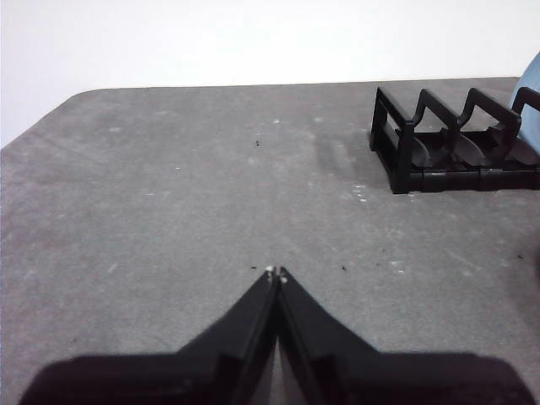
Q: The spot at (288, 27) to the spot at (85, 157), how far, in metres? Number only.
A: 0.435
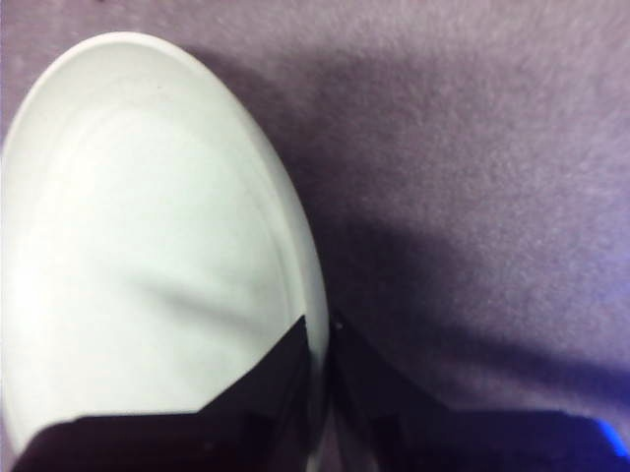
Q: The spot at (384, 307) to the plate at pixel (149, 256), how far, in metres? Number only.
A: 0.099
